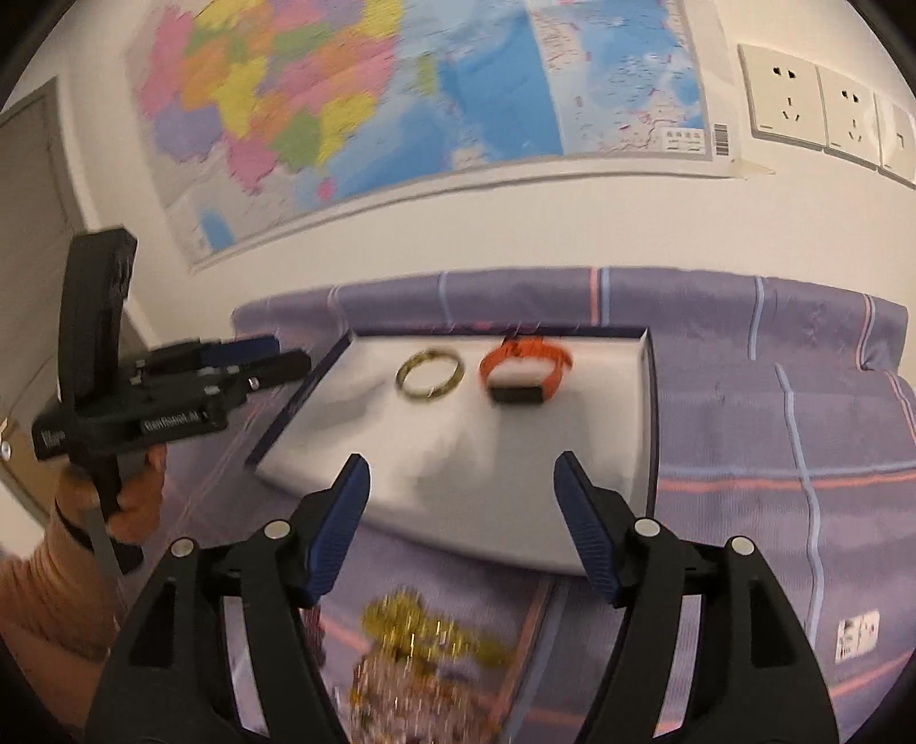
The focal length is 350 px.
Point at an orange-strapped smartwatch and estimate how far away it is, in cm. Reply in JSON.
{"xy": [526, 347], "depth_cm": 29.2}
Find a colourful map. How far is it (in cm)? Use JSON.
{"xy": [275, 109], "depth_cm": 30.2}
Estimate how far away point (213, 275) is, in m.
0.59
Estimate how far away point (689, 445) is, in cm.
19.8
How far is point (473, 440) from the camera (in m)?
0.25
